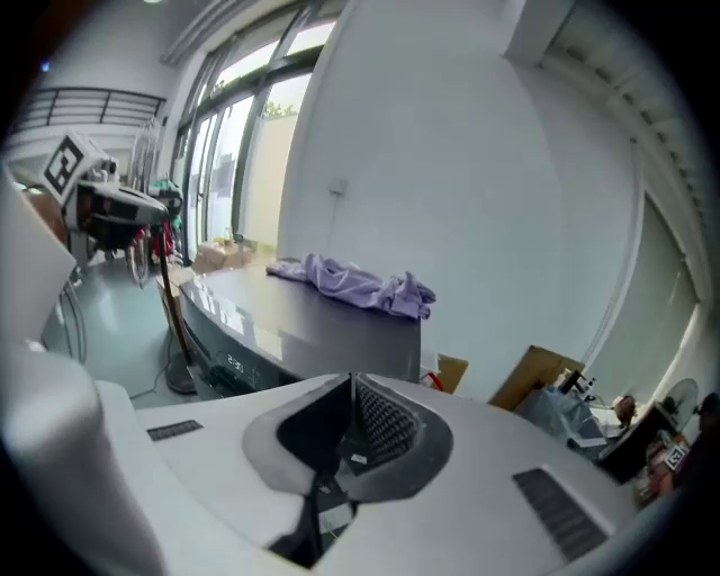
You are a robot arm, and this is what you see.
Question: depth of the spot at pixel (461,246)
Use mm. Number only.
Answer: 714

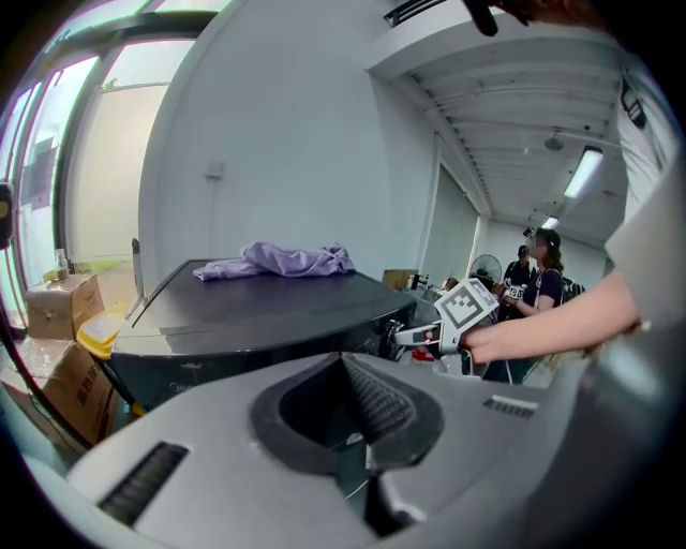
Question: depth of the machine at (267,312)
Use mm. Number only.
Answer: 253

